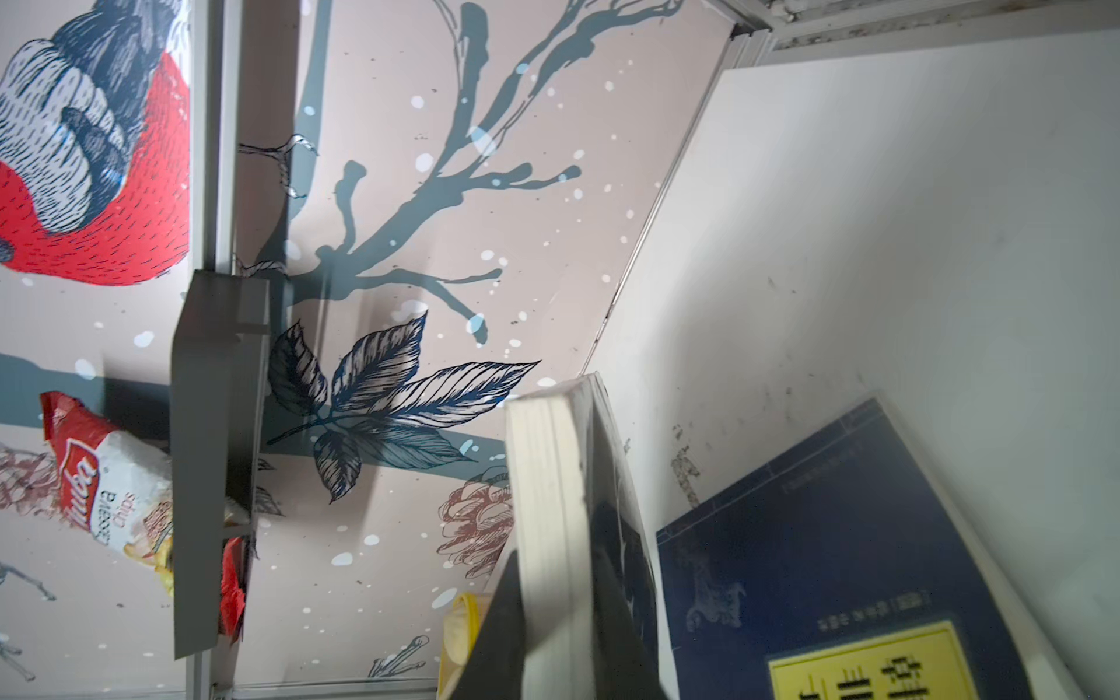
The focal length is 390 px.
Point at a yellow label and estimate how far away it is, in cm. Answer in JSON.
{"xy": [907, 664], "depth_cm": 14.8}
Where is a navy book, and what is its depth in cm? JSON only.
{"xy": [830, 599], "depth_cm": 18.3}
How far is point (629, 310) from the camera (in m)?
0.444
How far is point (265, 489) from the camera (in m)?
0.569
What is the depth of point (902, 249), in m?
0.202
